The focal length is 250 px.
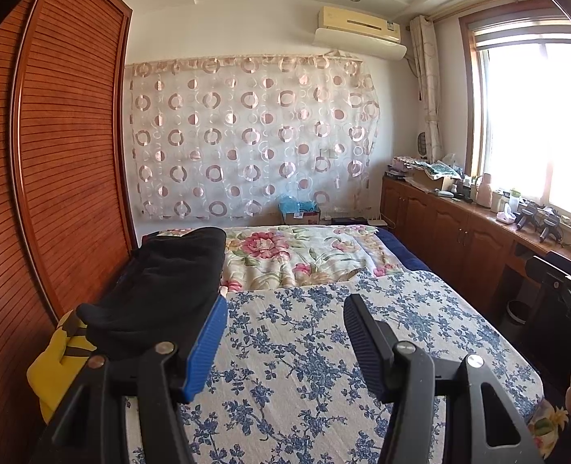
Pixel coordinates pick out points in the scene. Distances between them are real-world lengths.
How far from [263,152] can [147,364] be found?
2064 millimetres

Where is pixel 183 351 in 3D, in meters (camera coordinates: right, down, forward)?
(-0.035, 0.041, 0.074)

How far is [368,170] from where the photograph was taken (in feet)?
7.14

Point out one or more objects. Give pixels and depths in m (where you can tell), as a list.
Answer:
- pink-flowered quilt (289, 257): 1.182 m
- cluttered low cabinet (471, 225): 1.235 m
- wooden wardrobe (45, 168)
- blue-flowered cloth (309, 371): 0.340 m

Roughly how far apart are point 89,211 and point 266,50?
1.81 meters

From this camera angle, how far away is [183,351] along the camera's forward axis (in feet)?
0.24

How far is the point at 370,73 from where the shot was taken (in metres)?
1.87

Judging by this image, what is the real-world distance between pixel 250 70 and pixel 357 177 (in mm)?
1330

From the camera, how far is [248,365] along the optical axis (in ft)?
1.13

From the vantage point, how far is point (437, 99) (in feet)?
5.53

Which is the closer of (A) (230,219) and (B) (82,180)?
(B) (82,180)

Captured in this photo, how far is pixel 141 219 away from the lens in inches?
78.40

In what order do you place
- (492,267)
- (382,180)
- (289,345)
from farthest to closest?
(382,180) → (492,267) → (289,345)

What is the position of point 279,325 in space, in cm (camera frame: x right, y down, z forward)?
(-1.1, 17.2, 43.6)

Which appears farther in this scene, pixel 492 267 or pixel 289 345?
pixel 492 267

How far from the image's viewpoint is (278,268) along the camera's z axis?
1.09 m

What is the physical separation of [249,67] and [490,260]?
2.21m

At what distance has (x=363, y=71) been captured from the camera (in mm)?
1840
